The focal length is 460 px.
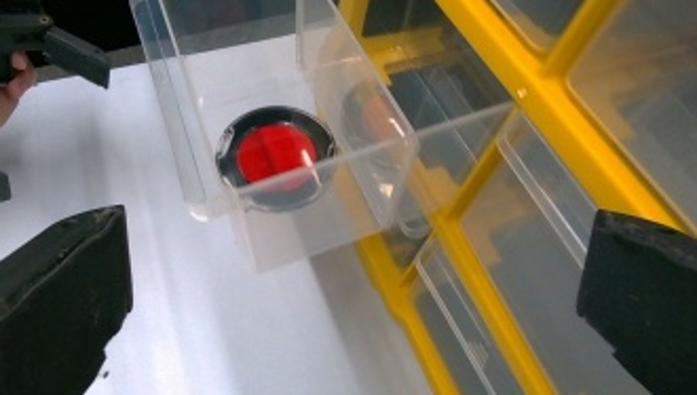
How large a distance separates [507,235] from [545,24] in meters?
0.09

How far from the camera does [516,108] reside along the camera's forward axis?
0.17 metres

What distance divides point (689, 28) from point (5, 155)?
43.0cm

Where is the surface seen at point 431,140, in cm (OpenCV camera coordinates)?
(2.9, -2.0, 16.6)

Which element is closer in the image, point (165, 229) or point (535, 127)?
point (535, 127)

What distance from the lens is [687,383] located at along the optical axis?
0.07m

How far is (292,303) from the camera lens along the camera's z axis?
0.32 metres

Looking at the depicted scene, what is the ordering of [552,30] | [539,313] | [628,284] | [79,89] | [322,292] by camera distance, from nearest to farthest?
[628,284] → [552,30] → [539,313] → [322,292] → [79,89]

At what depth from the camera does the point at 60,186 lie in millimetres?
341

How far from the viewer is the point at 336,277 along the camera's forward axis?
13.26 inches

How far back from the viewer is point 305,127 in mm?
236

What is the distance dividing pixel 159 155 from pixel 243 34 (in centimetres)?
18.1

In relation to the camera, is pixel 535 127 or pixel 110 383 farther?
pixel 110 383

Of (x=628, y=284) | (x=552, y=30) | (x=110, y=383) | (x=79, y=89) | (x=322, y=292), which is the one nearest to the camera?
(x=628, y=284)

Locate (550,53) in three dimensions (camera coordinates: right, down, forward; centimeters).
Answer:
(6.5, -4.7, 15.5)

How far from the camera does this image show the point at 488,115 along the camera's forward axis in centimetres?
16.7

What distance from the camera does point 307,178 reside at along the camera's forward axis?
15.4 centimetres

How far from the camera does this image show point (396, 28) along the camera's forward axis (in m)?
0.28

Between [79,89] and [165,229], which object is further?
[79,89]

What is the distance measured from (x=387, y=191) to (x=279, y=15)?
0.11 meters

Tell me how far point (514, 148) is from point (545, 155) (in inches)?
0.50

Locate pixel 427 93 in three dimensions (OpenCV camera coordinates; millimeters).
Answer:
(45, -60, 267)

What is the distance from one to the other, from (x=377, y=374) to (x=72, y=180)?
273 mm
